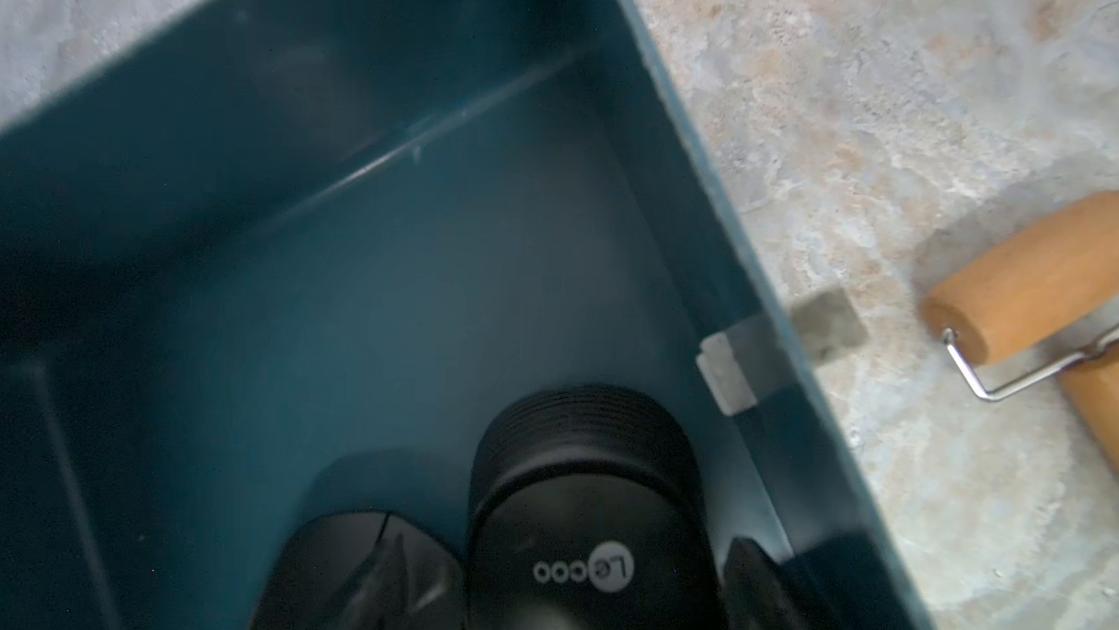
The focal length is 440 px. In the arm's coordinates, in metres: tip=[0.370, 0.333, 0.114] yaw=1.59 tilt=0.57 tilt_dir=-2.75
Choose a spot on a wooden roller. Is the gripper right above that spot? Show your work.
Wooden roller: at (1051, 287)
Spot straight below the gripper: (632, 454)
Offset right in the picture ≈ 0.134 m
Offset up in the picture ≈ 0.061 m
Picture right, in the arm's axes = (cos(yaw), sin(yaw)) = (cos(1.59), sin(1.59)) = (-0.019, 1.000)
Picture up, in the arm's axes = (-sin(yaw), cos(yaw)) = (-1.000, -0.019)
Move = offset right * picture right + offset up * picture up = 0.134 * (-0.019, 1.000) + 0.061 * (-1.000, -0.019) = (-0.064, 0.133) m
Target = tip + move = (0.370, 0.333) + (-0.064, 0.133) = (0.306, 0.466) m
Distance to move = sqrt((-0.064)^2 + 0.133^2) = 0.148 m
Lined up (within 0.02 m)? 0.148 >= 0.02, so no
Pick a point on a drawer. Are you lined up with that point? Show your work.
Drawer: at (177, 122)
Spot straight below the gripper: (632, 454)
Offset right in the picture ≈ -0.092 m
Offset up in the picture ≈ 0.093 m
Picture right, in the arm's axes = (cos(yaw), sin(yaw)) = (cos(1.59), sin(1.59)) = (-0.019, 1.000)
Picture up, in the arm's axes = (-sin(yaw), cos(yaw)) = (-1.000, -0.019)
Move = offset right * picture right + offset up * picture up = -0.092 * (-0.019, 1.000) + 0.093 * (-1.000, -0.019) = (-0.091, -0.094) m
Target = tip + move = (0.370, 0.333) + (-0.091, -0.094) = (0.279, 0.239) m
Distance to move = sqrt((-0.091)^2 + (-0.094)^2) = 0.131 m
Lined up (within 0.02 m)? 0.131 >= 0.02, so no
